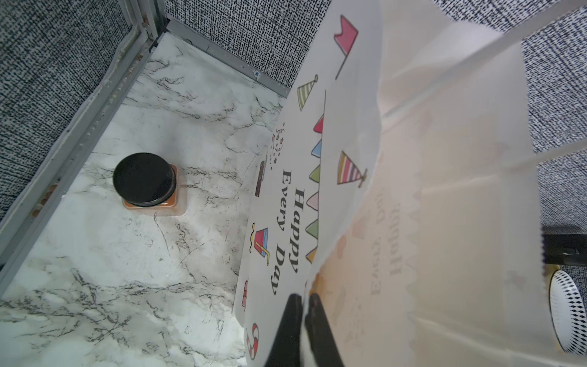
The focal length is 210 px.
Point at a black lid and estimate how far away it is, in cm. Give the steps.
Position in the image: (143, 177)
Edges: (144, 152), (144, 206)
Apparent span = 206 - 152 = 54 px
Real span ~ 4.3 cm
Depth = focal length * real span / apparent span = 210 * 4.3 / 54 = 16.7 cm
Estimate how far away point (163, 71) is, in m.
0.295
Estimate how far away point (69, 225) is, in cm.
22.6
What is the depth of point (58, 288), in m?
0.214
